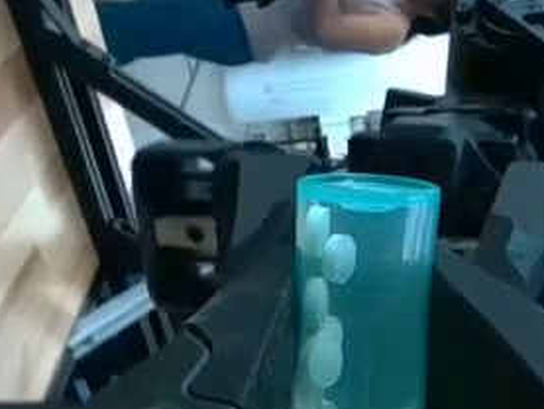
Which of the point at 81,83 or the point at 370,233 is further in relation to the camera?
the point at 81,83

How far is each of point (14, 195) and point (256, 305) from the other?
0.453 metres

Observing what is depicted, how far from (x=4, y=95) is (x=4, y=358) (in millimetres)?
192

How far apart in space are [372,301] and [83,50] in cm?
48.7

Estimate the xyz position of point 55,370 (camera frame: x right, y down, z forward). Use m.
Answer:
(-0.174, 0.134, 0.534)

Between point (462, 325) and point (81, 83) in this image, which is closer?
point (462, 325)

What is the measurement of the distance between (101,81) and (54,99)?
0.046 m

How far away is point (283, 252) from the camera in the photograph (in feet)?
0.337

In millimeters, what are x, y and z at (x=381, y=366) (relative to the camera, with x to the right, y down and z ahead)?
(16, 23, 92)

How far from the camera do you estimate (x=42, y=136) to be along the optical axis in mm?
544

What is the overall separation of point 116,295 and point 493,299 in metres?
0.577

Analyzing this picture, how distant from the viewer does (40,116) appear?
21.37 inches

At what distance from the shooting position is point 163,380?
0.064 m

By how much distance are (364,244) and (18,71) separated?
48.5 cm

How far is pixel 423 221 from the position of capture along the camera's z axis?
91 millimetres

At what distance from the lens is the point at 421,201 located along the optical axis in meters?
0.091

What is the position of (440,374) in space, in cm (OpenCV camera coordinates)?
(2.5, 2.5, 9.2)

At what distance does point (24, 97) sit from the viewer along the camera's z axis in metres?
0.518

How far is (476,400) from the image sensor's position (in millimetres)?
80

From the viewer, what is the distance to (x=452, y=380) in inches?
3.45
